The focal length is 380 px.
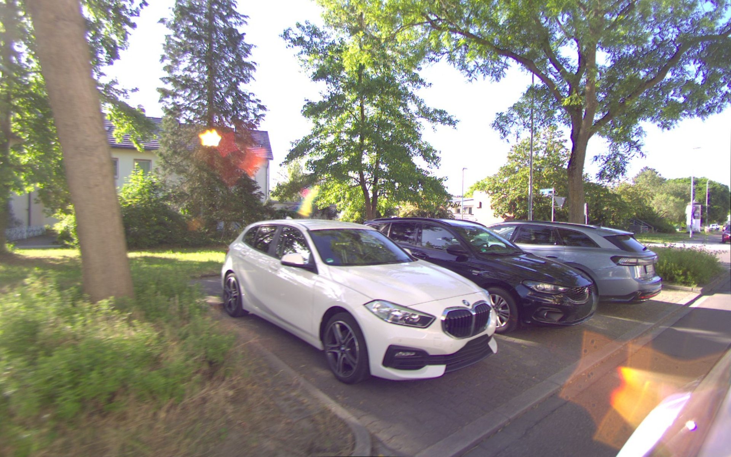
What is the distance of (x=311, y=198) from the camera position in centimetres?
1888

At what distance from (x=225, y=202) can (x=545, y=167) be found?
97.1 ft

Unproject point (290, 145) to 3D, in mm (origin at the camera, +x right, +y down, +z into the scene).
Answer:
(-3642, -3911, 19551)

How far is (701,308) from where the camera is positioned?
23.7ft

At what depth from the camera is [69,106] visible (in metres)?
3.46

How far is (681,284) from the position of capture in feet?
30.3

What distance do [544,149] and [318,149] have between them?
89.9ft

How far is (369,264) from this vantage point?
408 centimetres

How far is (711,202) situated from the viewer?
5817 centimetres

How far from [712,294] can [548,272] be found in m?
6.79

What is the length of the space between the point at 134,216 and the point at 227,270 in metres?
12.5

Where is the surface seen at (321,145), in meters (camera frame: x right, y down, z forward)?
(-1.94, -3.72, 18.65)

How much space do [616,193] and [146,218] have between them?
4047cm

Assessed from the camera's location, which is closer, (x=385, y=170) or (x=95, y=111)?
(x=95, y=111)

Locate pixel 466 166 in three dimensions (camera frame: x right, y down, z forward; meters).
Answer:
(8.10, -4.22, 29.03)

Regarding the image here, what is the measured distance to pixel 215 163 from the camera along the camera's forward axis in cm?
1902

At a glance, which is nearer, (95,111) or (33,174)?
(95,111)

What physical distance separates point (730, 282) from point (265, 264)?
12820mm

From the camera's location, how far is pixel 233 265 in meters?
5.51

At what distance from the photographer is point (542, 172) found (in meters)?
34.1

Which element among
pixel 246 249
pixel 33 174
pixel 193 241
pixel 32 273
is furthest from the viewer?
pixel 193 241

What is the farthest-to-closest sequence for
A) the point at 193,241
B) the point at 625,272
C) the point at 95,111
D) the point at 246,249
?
the point at 193,241, the point at 625,272, the point at 246,249, the point at 95,111

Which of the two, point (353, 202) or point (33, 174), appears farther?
point (353, 202)
